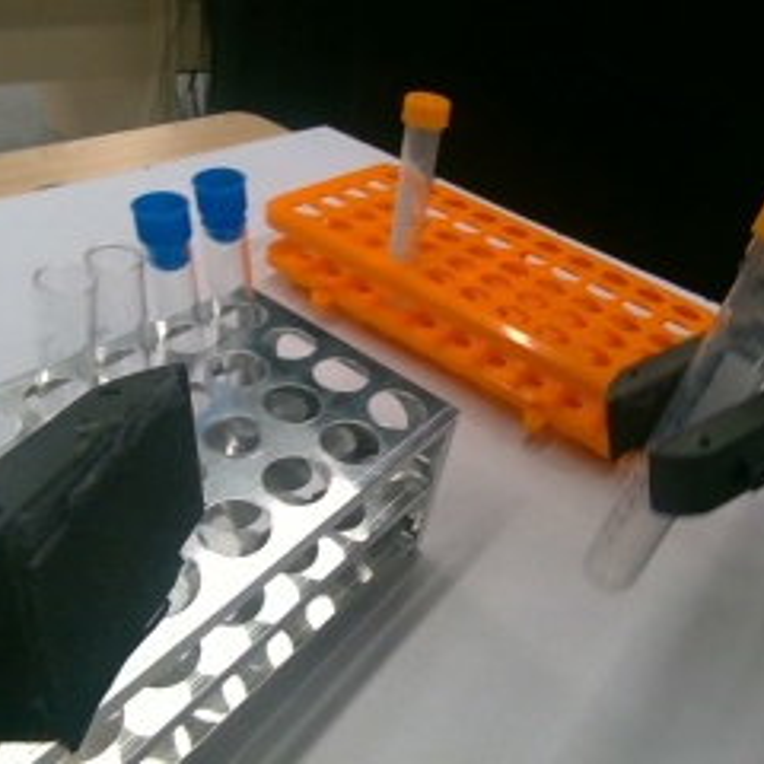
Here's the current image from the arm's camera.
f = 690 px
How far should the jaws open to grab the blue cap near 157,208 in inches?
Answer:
0.5in
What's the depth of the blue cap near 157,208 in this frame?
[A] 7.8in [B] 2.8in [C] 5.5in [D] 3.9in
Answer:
A
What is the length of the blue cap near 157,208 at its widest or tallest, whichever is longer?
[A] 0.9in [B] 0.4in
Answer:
A
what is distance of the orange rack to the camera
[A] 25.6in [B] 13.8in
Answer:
B
